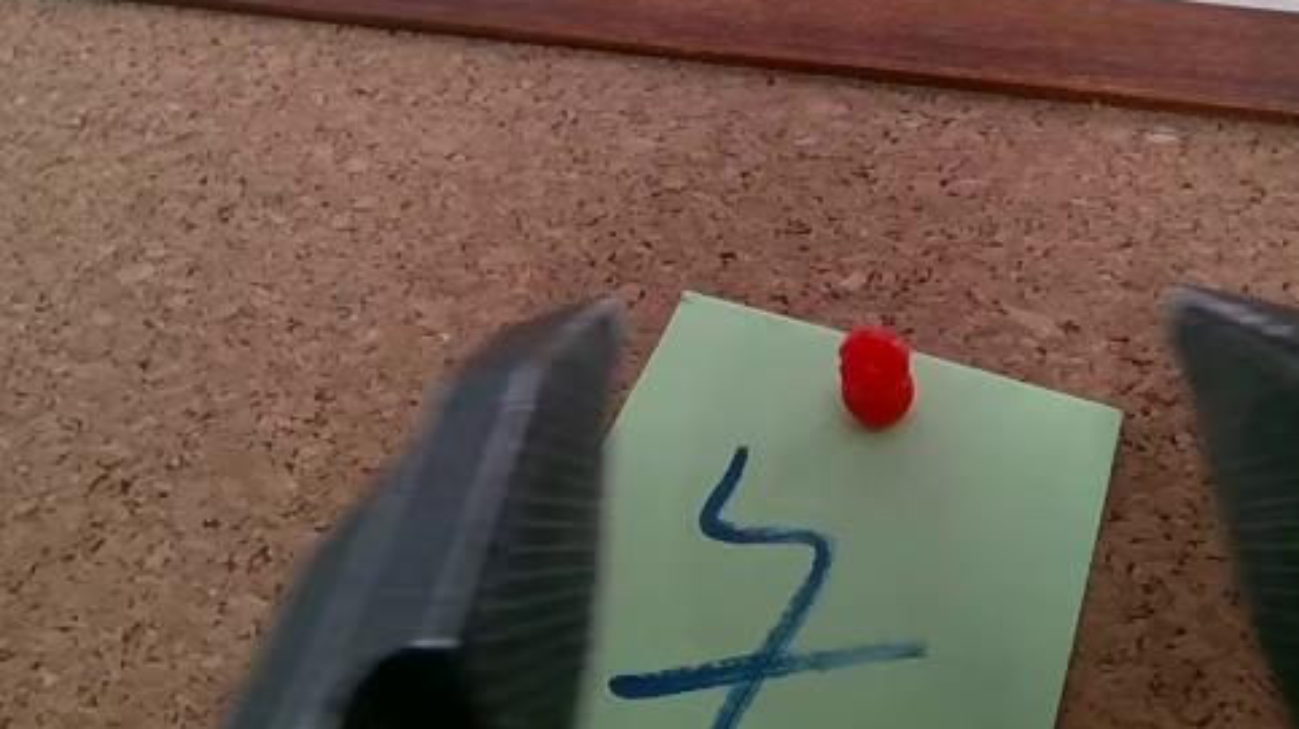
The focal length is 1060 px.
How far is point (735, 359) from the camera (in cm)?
11.9
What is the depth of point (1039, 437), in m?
0.111
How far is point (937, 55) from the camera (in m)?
0.141
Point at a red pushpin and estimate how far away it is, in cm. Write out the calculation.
Pixel: (872, 375)
Edges: (878, 326), (878, 429)
Span in pixels = 429 − 326 = 103 px
Real span ≈ 1.1 cm
Distance = focal length × real span / span in pixels = 1060 × 1.1 / 103 = 11.3 cm
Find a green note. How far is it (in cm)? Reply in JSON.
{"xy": [832, 673], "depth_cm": 10.0}
